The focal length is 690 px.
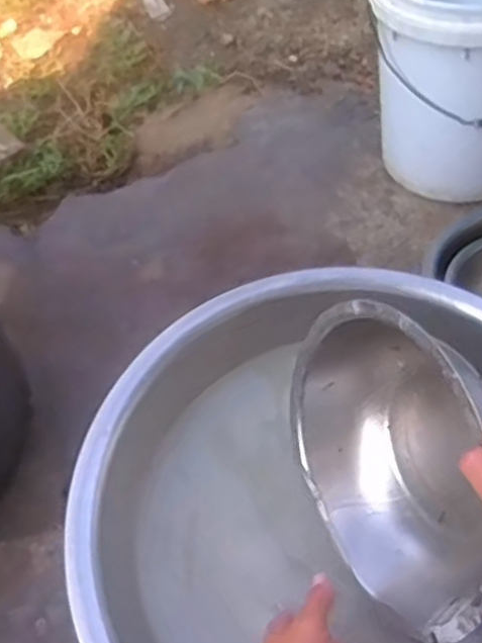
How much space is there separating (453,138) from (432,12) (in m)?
0.214

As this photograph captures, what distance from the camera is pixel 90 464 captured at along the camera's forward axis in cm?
63.0

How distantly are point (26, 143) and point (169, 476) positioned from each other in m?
0.804

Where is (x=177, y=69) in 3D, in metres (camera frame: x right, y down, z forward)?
(-0.134, -0.533, 1.443)

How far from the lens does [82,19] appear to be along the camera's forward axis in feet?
5.184

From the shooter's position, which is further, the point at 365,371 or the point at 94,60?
the point at 94,60

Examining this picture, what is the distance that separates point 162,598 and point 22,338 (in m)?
0.510

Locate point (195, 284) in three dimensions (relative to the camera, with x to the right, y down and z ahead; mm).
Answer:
(-73, -60, 1115)

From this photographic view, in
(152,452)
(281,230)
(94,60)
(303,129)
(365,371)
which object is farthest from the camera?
(94,60)

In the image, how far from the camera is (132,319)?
1.072m

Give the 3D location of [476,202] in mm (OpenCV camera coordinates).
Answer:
(409, -206, 1169)

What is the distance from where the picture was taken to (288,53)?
1480 millimetres

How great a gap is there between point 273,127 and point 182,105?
202 millimetres

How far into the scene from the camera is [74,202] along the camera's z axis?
1.219m

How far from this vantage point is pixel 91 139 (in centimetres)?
133.5

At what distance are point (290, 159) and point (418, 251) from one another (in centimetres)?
31.9

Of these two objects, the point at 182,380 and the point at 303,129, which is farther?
the point at 303,129

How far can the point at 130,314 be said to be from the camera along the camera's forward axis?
1075mm

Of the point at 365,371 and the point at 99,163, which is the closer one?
the point at 365,371

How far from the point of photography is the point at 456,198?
117.4 centimetres

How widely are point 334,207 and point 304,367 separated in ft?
1.877

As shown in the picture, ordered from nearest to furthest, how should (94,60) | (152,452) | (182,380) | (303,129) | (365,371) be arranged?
(365,371), (152,452), (182,380), (303,129), (94,60)

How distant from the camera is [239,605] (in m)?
0.652
